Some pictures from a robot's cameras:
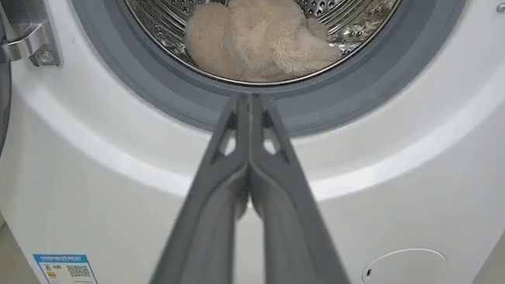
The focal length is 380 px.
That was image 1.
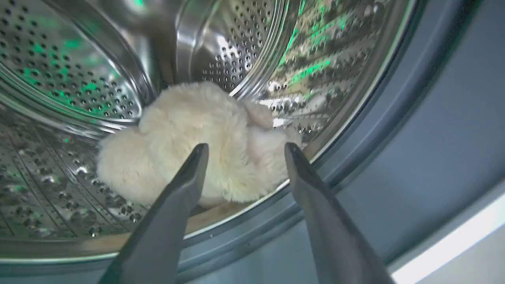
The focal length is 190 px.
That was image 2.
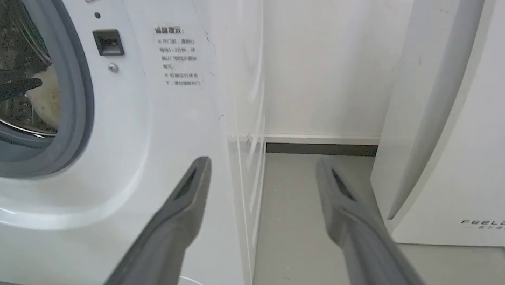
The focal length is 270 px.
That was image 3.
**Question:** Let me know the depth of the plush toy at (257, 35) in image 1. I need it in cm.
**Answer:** 45.5

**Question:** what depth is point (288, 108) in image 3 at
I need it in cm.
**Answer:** 80.0

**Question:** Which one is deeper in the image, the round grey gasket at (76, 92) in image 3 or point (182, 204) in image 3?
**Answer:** round grey gasket at (76, 92) in image 3

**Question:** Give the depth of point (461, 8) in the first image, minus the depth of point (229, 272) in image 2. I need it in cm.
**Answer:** 17.1

